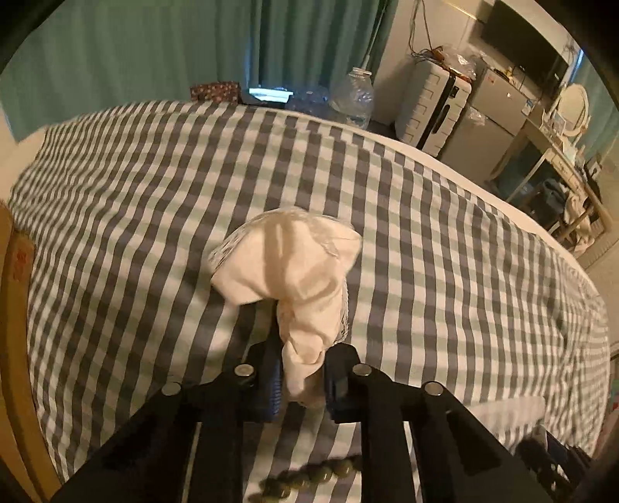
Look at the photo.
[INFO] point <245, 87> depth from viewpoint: 1.368 m
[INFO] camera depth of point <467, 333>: 0.128 m
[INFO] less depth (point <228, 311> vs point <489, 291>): point <228, 311>
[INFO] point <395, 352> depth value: 0.118 m
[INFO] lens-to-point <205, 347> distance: 0.109 m
